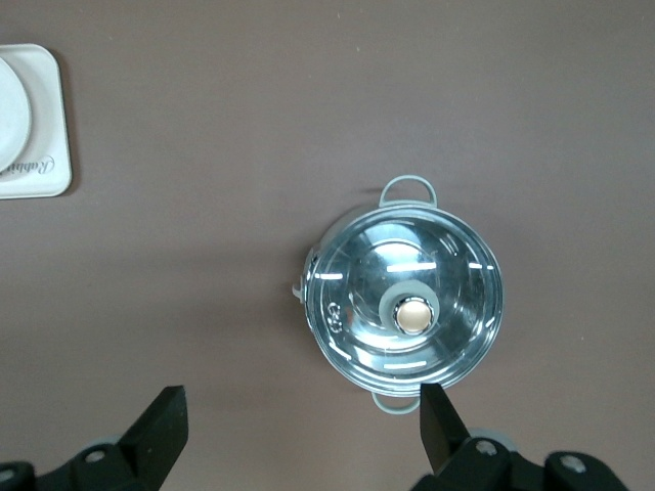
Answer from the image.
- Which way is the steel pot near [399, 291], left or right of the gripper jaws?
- Right, that's it.
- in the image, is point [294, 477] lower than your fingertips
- Yes.
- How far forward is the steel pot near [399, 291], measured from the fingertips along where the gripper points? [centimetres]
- 29.2 cm ahead.
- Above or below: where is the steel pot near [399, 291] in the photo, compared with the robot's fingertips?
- The steel pot near [399, 291] appears above the robot's fingertips in the photo.
